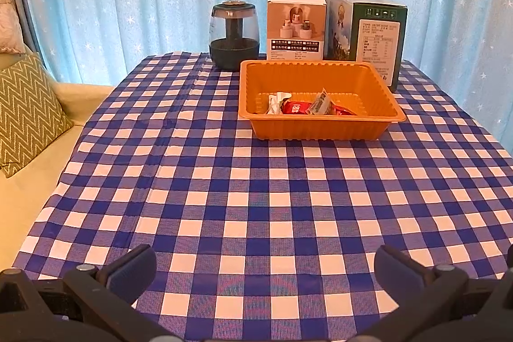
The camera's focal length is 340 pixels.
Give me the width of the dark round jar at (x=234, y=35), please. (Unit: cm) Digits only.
12.5
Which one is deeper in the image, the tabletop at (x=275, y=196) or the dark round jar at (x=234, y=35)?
dark round jar
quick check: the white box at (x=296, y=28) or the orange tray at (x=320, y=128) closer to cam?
orange tray
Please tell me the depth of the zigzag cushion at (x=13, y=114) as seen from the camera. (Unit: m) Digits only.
0.998
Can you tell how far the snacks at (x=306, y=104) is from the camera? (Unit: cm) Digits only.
60.7
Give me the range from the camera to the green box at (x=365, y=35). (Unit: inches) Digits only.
25.7
